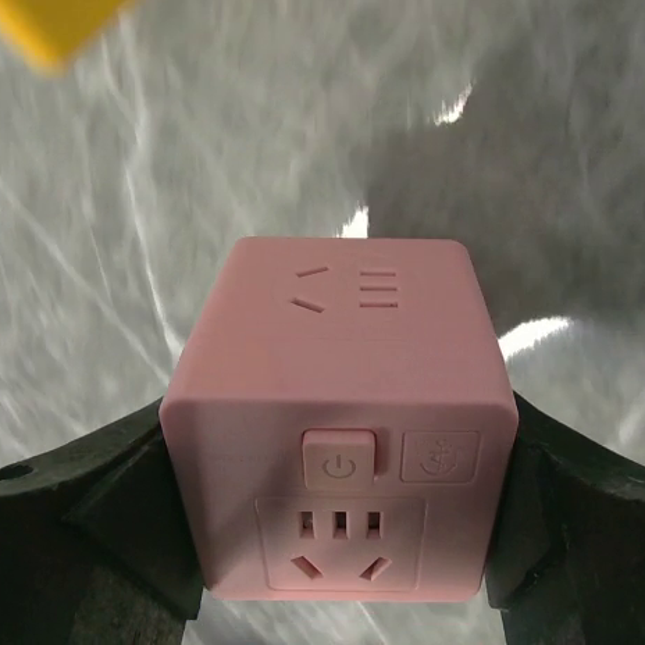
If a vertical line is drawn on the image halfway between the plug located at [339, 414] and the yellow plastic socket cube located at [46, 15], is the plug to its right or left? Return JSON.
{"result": "right"}
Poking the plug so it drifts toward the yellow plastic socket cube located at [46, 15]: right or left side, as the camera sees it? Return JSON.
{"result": "right"}
